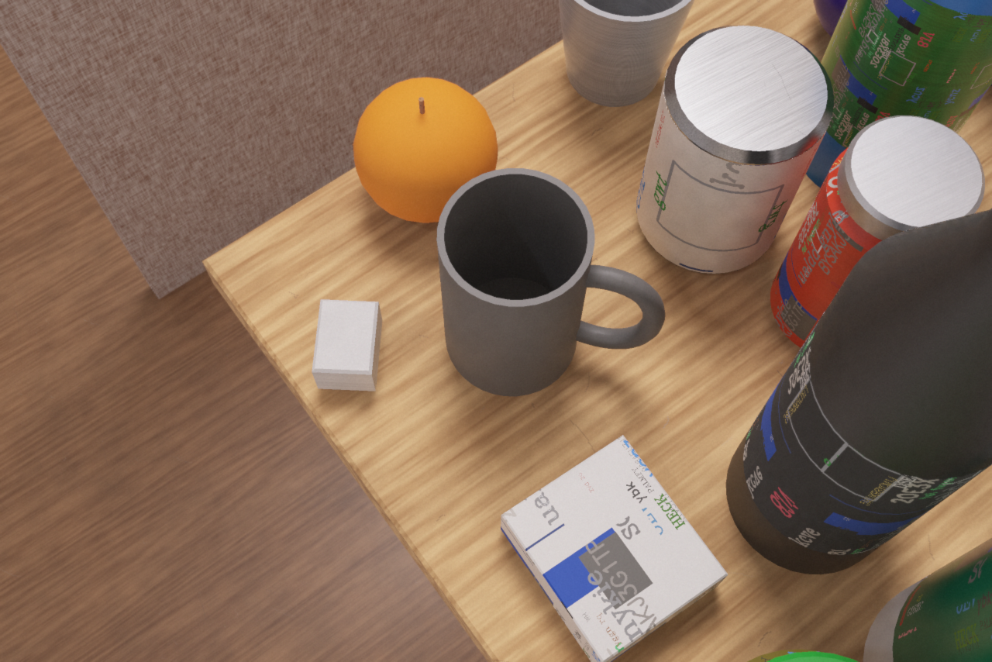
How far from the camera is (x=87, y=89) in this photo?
93.9 cm

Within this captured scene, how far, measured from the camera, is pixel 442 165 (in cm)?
53.1

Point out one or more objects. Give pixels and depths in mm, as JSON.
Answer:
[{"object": "mug", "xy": [523, 260], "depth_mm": 548}, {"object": "jar", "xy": [872, 208], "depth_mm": 442}]

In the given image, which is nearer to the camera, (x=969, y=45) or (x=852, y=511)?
(x=852, y=511)

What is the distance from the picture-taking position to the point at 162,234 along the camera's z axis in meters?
1.162

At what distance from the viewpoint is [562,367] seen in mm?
540

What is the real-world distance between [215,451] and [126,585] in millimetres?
158

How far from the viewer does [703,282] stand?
0.571m

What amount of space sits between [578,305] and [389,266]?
126 mm

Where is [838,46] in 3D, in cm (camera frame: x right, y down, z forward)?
(16.1, -13.3, 52.6)

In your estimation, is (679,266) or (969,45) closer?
(969,45)

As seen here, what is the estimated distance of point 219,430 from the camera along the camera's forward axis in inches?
46.81

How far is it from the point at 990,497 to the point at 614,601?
0.191 m

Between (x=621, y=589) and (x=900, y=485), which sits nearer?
(x=900, y=485)

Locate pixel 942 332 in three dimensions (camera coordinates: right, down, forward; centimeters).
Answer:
(12.8, 0.1, 32.1)

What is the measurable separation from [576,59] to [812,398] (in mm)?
267

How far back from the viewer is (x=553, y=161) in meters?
0.600

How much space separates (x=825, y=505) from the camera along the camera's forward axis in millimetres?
426
